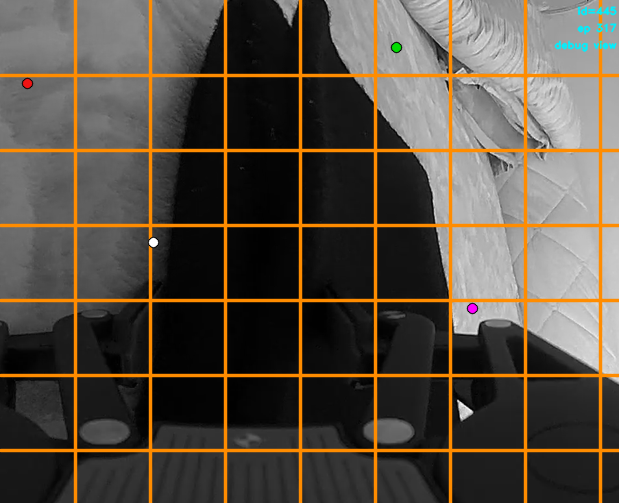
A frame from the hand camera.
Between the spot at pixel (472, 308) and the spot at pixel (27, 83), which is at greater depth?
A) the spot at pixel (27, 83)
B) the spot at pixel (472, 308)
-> B) the spot at pixel (472, 308)
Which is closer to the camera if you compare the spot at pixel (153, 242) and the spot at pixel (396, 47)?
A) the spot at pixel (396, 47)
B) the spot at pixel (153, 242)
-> B) the spot at pixel (153, 242)
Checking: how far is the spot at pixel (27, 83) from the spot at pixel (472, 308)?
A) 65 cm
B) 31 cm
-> A) 65 cm
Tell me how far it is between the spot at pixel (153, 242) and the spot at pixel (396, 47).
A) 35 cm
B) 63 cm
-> B) 63 cm
